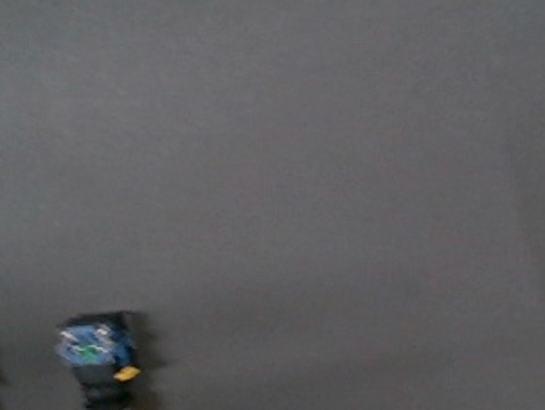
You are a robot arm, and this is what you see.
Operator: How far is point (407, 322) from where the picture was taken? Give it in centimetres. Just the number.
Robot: 40.5
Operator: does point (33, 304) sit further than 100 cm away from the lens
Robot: no
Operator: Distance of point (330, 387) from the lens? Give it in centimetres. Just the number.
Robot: 42.4
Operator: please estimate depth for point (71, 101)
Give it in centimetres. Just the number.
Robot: 42.9
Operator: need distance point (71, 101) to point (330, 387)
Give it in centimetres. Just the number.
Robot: 23.3
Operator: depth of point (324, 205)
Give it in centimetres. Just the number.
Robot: 40.4
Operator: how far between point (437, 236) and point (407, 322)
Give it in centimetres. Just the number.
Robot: 5.5
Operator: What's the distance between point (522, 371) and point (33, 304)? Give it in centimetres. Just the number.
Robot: 31.2
